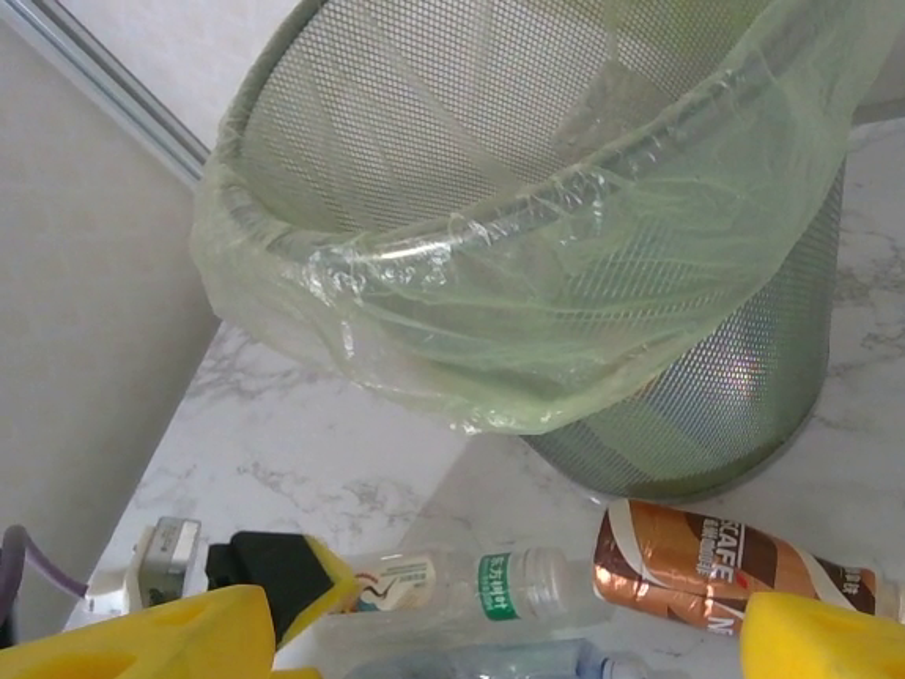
Operator check: the white cap at x=624, y=673 left or right of TCP?
Answer: Right
Going 10 cm along the direction the fingers point: short of the white cap at x=624, y=673 still? (yes/no)
Answer: Yes
